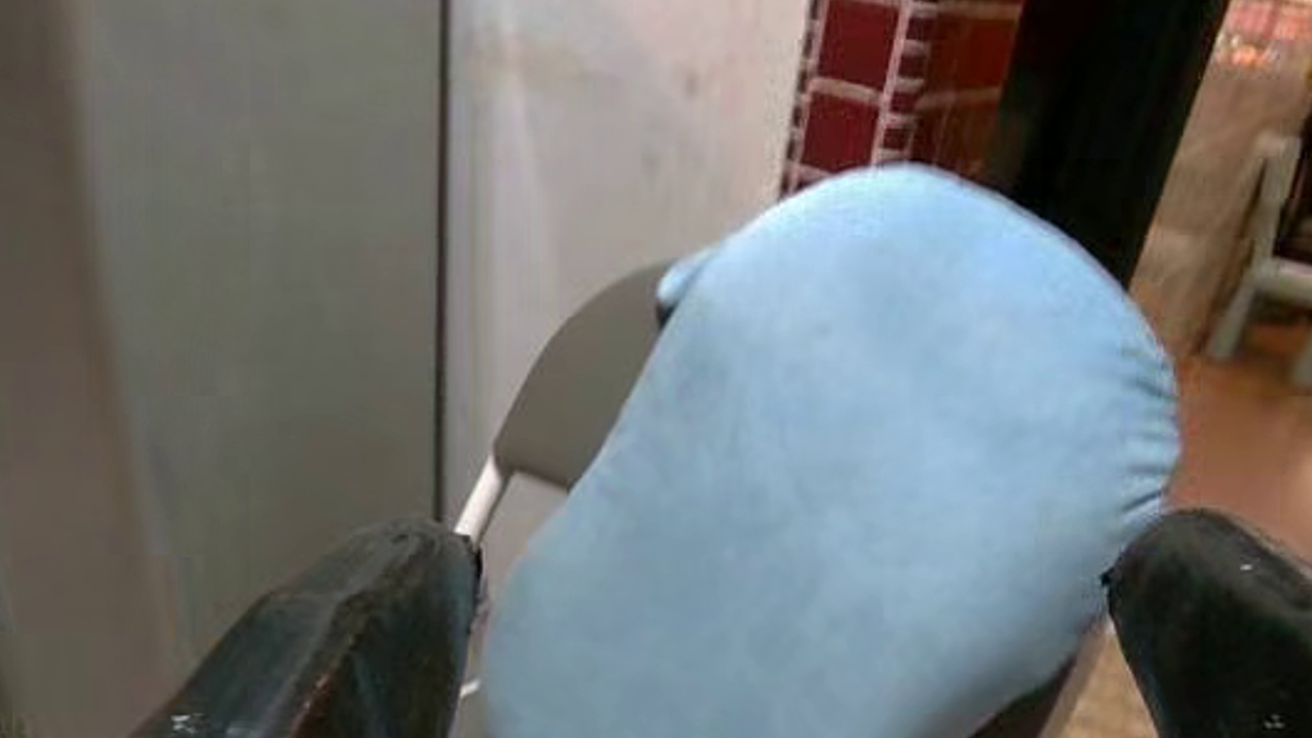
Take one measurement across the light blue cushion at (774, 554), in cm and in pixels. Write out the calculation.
Physical size ≈ 28.7 cm
Endpoints: (592, 460), (1056, 700)
Size in pixels = √((1056 − 592)² + (700 − 460)²) = 522 px
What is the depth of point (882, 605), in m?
0.475
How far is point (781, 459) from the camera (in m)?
0.518
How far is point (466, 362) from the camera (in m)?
0.895
